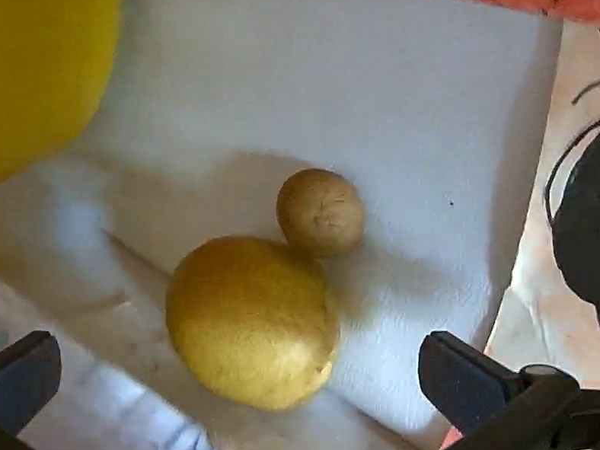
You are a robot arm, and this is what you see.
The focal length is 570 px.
The real-world width of the yellow round fruit at <253, 327> is close to 6 centimeters.
In this image, the depth of the yellow round fruit at <253, 327> is roughly 17 centimeters.
